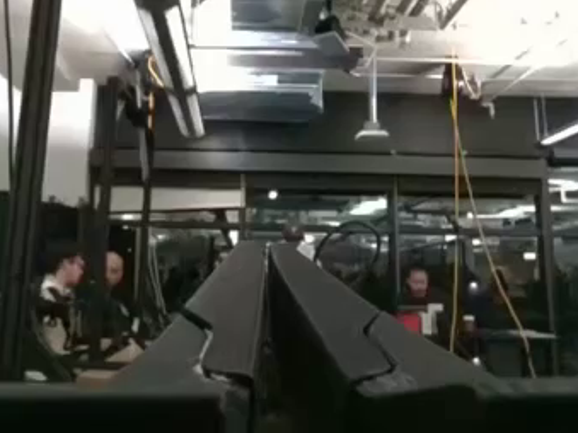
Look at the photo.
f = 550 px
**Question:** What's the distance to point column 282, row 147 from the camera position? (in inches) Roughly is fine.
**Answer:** about 183 in

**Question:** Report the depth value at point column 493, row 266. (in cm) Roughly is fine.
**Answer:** about 458 cm

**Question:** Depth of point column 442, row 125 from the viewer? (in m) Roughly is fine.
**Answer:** about 4.76 m

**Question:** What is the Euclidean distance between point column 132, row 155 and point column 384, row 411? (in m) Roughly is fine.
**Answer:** about 4.41 m

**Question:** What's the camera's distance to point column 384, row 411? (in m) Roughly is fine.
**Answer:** about 0.06 m

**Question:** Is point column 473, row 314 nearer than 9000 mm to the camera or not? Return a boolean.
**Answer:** true

